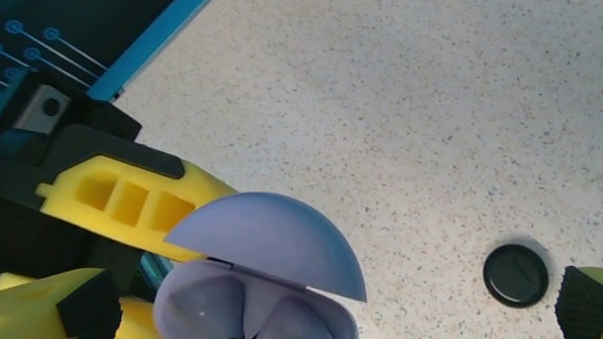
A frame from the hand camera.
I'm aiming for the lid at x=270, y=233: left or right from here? Left.
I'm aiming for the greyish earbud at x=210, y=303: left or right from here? Left.
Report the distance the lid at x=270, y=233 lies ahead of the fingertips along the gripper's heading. 7 mm.
